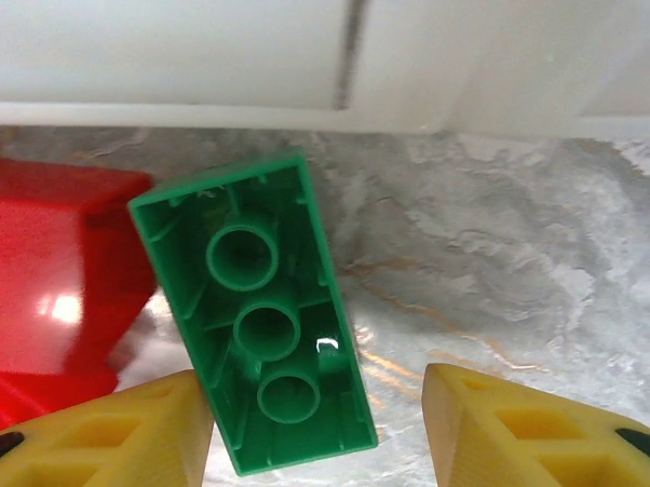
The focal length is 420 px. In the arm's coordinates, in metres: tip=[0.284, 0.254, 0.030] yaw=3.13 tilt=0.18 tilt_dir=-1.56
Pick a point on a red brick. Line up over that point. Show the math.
Red brick: pixel (43, 261)
Where the gripper would land: (319, 387)
Error right in the picture ≈ -0.043 m
Error up in the picture ≈ 0.035 m
Picture right, in the arm's axes = (cos(yaw), sin(yaw)) = (cos(3.13), sin(3.13)) = (-1.000, 0.012)
Picture up, in the arm's axes = (-sin(yaw), cos(yaw)) = (-0.012, -1.000)
Move = error right * picture right + error up * picture up = -0.043 * (-1.000, 0.012) + 0.035 * (-0.012, -1.000) = (0.043, -0.036) m
Target = tip + move = (0.284, 0.254) + (0.043, -0.036) = (0.327, 0.218) m
Length of the move = sqrt(0.043^2 + (-0.036)^2) = 0.056 m
Lined up before the move (within 0.02 m)? 0.056 >= 0.02, so no
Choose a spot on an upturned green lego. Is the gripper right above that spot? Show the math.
Upturned green lego: pixel (251, 314)
Where the gripper would land: (319, 387)
Error right in the picture ≈ -0.013 m
Error up in the picture ≈ 0.018 m
Picture right, in the arm's axes = (cos(yaw), sin(yaw)) = (cos(3.13), sin(3.13)) = (-1.000, 0.012)
Picture up, in the arm's axes = (-sin(yaw), cos(yaw)) = (-0.012, -1.000)
Move = error right * picture right + error up * picture up = -0.013 * (-1.000, 0.012) + 0.018 * (-0.012, -1.000) = (0.013, -0.018) m
Target = tip + move = (0.284, 0.254) + (0.013, -0.018) = (0.297, 0.236) m
Length of the move = sqrt(0.013^2 + (-0.018)^2) = 0.022 m
Lined up (within 0.02 m)? 0.022 >= 0.02, so no
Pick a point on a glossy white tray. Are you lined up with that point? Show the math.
Glossy white tray: pixel (163, 66)
Where the gripper would land: (319, 387)
Error right in the picture ≈ -0.018 m
Error up in the picture ≈ 0.064 m
Picture right, in the arm's axes = (cos(yaw), sin(yaw)) = (cos(3.13), sin(3.13)) = (-1.000, 0.012)
Picture up, in the arm's axes = (-sin(yaw), cos(yaw)) = (-0.012, -1.000)
Move = error right * picture right + error up * picture up = -0.018 * (-1.000, 0.012) + 0.064 * (-0.012, -1.000) = (0.017, -0.064) m
Target = tip + move = (0.284, 0.254) + (0.017, -0.064) = (0.301, 0.190) m
Length of the move = sqrt(0.017^2 + (-0.064)^2) = 0.066 m
Lined up (within 0.02 m)? 0.066 >= 0.02, so no
